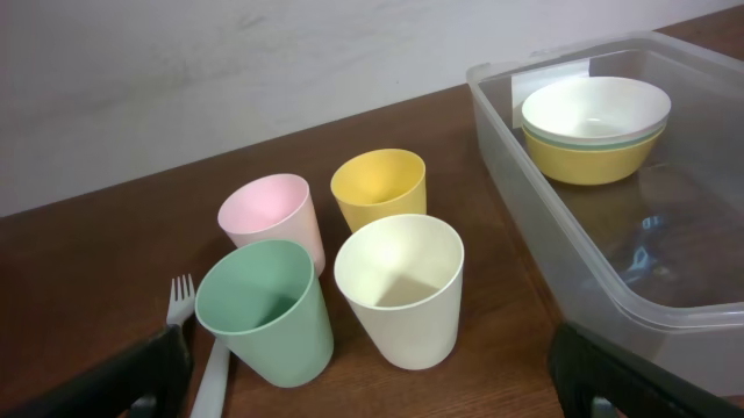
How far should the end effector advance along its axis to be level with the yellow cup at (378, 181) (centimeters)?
around 24.3 cm
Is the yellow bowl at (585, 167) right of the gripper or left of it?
right
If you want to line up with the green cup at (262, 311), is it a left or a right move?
left
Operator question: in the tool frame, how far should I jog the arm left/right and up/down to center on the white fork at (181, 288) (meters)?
left by 0.190 m, then down by 0.161 m
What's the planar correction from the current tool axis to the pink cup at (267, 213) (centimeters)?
left by 9.6 cm, then down by 8.0 cm
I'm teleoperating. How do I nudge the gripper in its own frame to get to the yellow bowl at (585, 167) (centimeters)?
right by 18.1 cm, then down by 3.7 cm, then forward by 23.5 cm
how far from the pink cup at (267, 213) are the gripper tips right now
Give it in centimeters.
around 26.5 cm
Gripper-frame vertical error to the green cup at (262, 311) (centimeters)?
down by 12.6 cm
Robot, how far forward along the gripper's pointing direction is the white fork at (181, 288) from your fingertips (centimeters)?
around 22.8 cm
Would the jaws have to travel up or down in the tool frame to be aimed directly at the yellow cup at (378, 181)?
down
